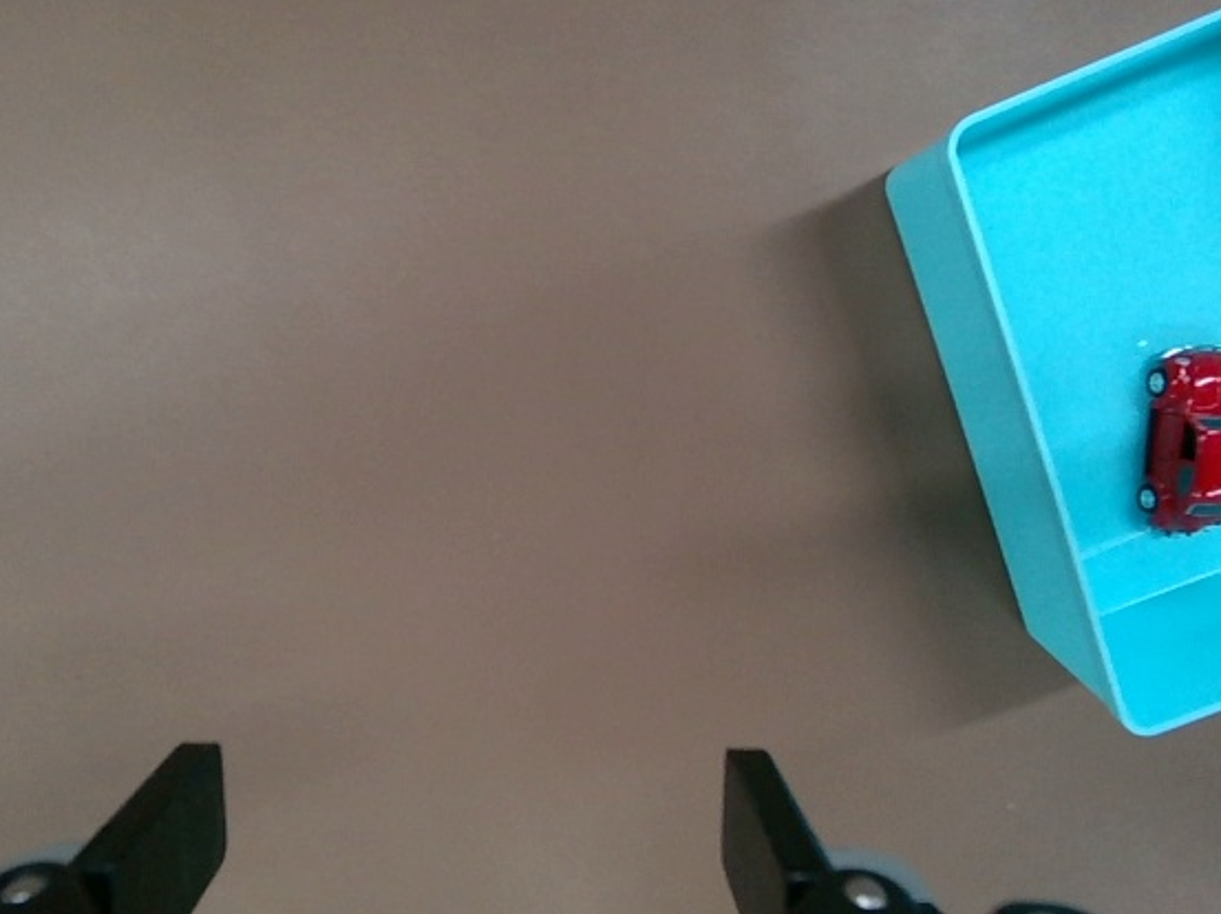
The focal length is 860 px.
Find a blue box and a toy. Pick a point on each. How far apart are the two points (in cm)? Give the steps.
Blue box: pixel (1069, 224), depth ≈ 47.8 cm
Toy: pixel (1191, 442), depth ≈ 47.2 cm
Gap across the image ≈ 13.9 cm
Depth gap = 47.8 - 47.2 = 0.6 cm
Straight-line distance = √(gap across the image² + depth gap²) = √(13.9² + 0.6²) = 13.9 cm
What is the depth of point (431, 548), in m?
0.511
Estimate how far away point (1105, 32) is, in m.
0.459
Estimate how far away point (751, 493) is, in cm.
50.6
